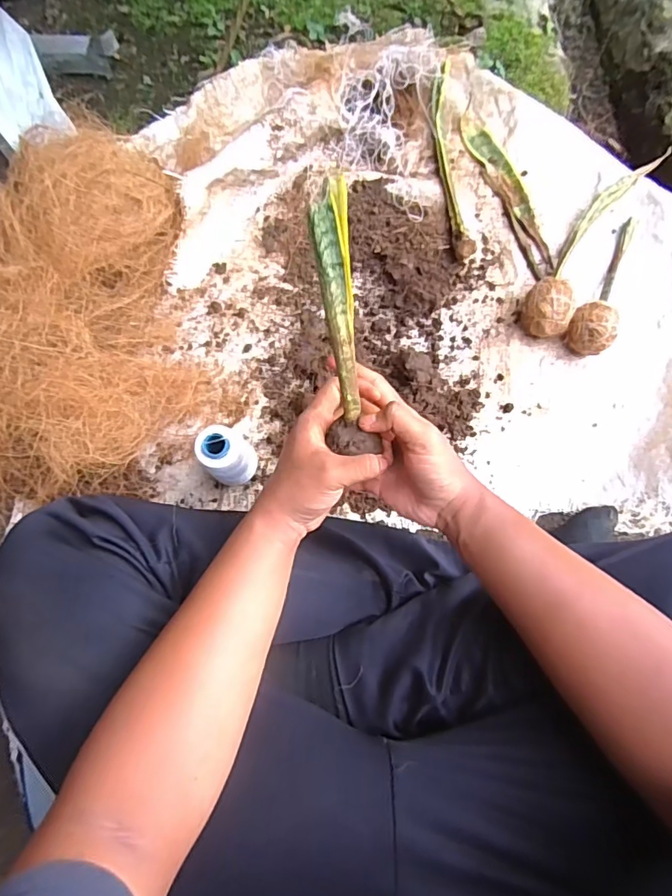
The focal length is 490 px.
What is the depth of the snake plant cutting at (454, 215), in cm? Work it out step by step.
Edge pixels: (438, 73), (463, 261)
Real span: about 26.3 cm
Apparent span = sqrt((463 - 438)^2 + (261 - 73)^2) = 190 px
Distance = focal length * real span / apparent span = 490 * 26.3 / 190 = 67.8 cm
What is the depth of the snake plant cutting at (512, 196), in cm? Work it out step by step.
Edge pixels: (467, 112), (552, 273)
Real span: about 25.3 cm
Apparent span = sqrt((552 - 467)^2 + (273 - 112)^2) = 182 px
Distance = focal length * real span / apparent span = 490 * 25.3 / 182 = 68.1 cm
